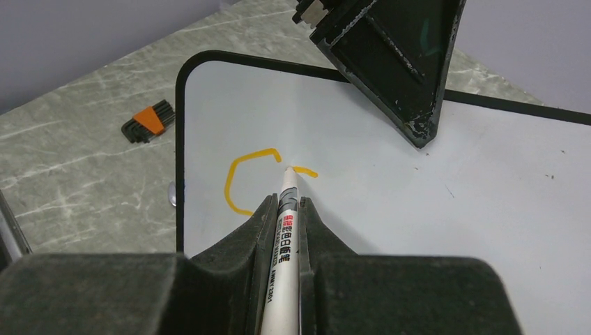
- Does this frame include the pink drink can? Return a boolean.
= False
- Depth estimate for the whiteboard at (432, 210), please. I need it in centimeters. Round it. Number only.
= 18
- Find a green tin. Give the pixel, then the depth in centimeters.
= No green tin visible
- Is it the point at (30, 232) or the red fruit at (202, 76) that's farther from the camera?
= Not in view
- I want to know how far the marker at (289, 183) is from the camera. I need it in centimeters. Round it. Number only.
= 16
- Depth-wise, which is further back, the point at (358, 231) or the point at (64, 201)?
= point at (64, 201)
